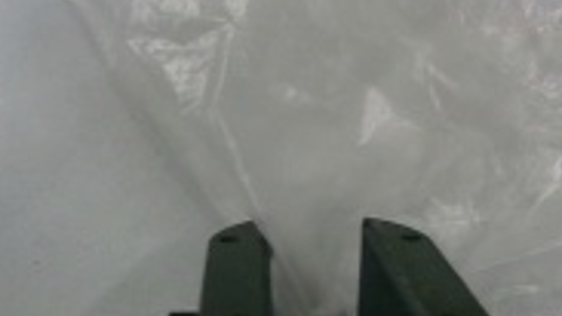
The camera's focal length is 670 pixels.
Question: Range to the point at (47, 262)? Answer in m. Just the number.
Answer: 0.117

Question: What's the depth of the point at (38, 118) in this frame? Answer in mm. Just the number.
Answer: 128

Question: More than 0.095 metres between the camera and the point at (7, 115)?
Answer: Yes.

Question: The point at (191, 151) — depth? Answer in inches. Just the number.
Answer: 4.9

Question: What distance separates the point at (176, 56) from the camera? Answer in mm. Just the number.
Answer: 131

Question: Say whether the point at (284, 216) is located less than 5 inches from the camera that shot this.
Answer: Yes.

